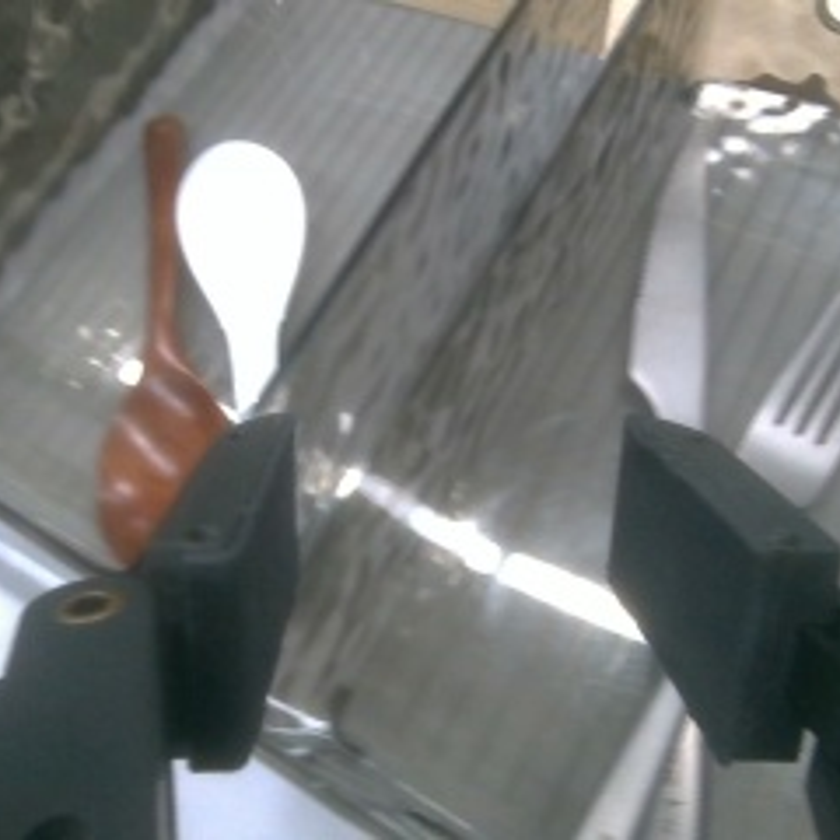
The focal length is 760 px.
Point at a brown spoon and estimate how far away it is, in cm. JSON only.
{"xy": [169, 425], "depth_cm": 22.2}
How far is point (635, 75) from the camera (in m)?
0.205
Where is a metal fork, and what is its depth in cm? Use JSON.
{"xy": [806, 418], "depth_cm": 21.7}
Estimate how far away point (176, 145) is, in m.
0.287
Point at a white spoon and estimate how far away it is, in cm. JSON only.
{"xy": [243, 201], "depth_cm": 25.4}
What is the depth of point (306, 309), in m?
0.256
